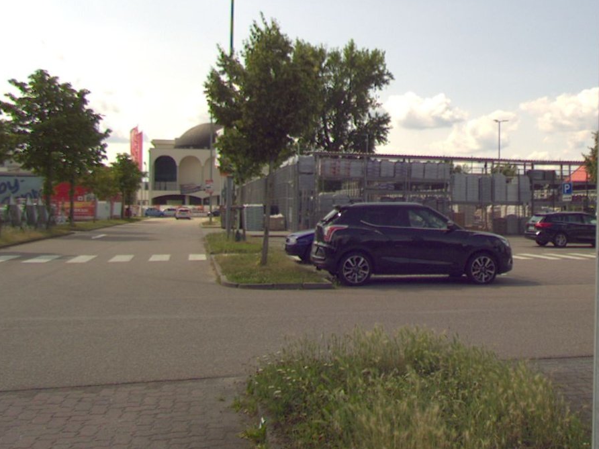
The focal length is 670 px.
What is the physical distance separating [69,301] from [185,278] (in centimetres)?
398

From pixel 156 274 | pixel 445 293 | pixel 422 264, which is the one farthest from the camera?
pixel 156 274

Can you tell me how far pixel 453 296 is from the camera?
37.1 feet

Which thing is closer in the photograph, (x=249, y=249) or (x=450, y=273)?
(x=450, y=273)

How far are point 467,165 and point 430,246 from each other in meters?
30.1

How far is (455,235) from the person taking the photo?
13.0 meters

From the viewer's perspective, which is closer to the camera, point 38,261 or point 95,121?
point 38,261

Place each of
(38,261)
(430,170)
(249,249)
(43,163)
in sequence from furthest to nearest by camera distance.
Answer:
(430,170) > (43,163) > (249,249) > (38,261)

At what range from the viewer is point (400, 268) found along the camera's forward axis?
12.8 meters

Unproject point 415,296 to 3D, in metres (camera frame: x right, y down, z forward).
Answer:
(2.03, 1.22, 11.63)

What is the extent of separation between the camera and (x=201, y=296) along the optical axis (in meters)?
11.7

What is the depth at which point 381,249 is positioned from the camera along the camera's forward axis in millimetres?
12691

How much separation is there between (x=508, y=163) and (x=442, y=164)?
434cm

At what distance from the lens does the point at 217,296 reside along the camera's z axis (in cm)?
1181

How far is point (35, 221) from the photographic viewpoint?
31.8m

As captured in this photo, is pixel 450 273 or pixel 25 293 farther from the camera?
pixel 450 273

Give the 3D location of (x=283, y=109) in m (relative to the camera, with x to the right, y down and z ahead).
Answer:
(-0.33, -2.50, 15.03)

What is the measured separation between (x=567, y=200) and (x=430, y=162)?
365 inches

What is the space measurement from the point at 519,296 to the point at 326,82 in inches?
283

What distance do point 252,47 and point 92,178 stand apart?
131 ft

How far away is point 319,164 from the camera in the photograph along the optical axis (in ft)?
129

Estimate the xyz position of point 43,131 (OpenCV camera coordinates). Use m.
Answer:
(-11.92, -4.39, 33.97)

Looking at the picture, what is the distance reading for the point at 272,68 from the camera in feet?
49.8
